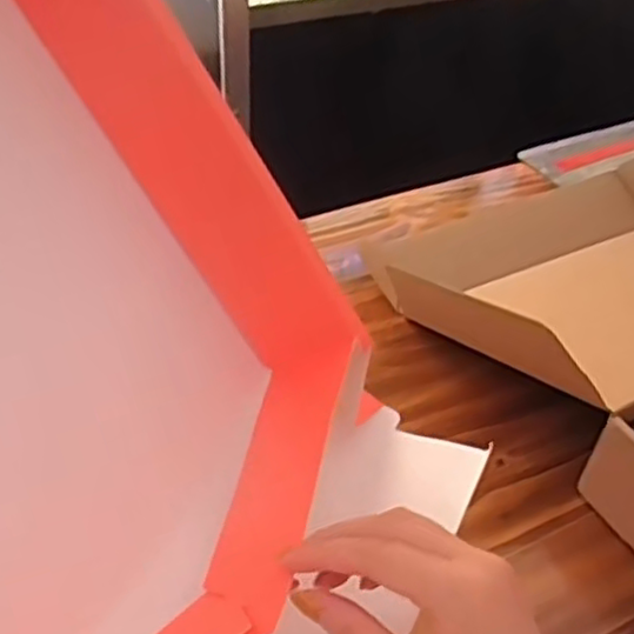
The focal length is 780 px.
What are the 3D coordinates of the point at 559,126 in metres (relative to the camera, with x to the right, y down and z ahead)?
(0.660, -0.506, 2.222)

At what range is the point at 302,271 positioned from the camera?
1.298 feet

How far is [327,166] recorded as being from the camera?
7.598 ft

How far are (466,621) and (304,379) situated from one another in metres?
0.17

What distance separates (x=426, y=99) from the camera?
222.5 cm

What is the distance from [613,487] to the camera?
0.55 meters

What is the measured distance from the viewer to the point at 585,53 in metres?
2.15

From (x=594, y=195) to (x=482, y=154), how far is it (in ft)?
4.67

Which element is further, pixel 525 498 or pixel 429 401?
pixel 429 401

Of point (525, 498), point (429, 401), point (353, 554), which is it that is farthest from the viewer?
point (429, 401)

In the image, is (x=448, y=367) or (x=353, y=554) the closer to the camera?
(x=353, y=554)

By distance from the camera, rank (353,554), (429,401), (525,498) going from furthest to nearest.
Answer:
(429,401), (525,498), (353,554)

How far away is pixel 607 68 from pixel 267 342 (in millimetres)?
2018

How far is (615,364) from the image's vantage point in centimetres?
63.4

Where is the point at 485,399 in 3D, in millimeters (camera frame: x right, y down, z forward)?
(141, 71, 652)

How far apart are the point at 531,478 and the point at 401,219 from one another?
364 mm

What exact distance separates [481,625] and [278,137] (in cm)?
204.1

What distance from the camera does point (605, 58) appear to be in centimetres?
214.5

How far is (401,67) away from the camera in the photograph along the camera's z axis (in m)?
2.17

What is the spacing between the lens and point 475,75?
2.19 meters

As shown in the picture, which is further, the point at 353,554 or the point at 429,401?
the point at 429,401

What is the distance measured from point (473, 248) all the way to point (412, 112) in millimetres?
1457

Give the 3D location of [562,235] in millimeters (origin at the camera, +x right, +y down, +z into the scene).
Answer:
(274, -86, 893)
